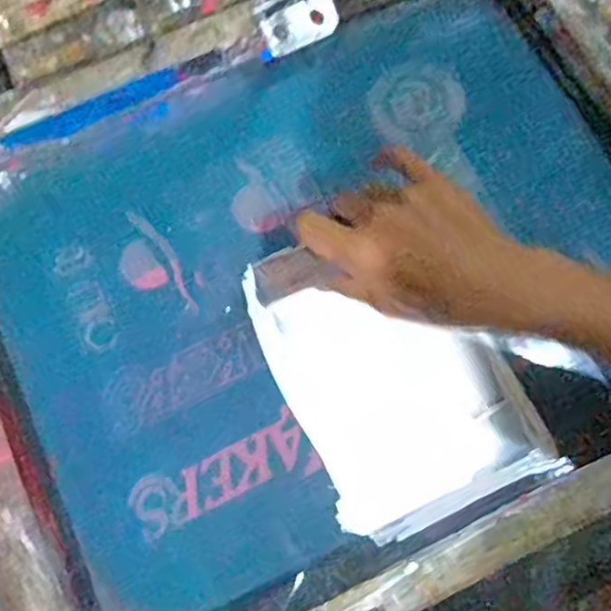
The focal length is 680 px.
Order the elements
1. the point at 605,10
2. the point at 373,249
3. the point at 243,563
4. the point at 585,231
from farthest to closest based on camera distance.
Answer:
1. the point at 605,10
2. the point at 585,231
3. the point at 243,563
4. the point at 373,249

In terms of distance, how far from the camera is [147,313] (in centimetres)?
51.0

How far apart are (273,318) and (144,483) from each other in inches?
5.85

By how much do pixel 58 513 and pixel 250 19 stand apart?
390 millimetres

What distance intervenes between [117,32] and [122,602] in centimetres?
41.6

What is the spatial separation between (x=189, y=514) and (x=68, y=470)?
90mm

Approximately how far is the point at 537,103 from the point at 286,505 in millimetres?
368

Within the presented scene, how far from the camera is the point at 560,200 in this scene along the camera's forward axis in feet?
1.74

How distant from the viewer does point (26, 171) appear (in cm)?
53.9

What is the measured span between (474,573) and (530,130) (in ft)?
1.10

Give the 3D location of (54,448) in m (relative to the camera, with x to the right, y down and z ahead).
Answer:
(-0.176, 0.101, 0.473)

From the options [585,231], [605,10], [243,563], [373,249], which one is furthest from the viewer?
[605,10]

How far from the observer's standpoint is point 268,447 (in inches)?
18.74

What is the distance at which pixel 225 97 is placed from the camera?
0.55m

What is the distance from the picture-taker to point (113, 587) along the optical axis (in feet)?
1.46

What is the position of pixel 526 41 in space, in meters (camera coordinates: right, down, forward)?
(0.181, -0.215, 0.560)

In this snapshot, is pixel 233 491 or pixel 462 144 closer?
pixel 233 491

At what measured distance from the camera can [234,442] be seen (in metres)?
0.48

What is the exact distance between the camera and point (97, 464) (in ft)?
1.55

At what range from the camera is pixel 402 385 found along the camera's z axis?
19.36 inches

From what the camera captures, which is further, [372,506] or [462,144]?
[462,144]

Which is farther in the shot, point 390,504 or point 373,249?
point 390,504

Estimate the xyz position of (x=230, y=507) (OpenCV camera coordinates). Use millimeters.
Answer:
(-51, 139, 464)
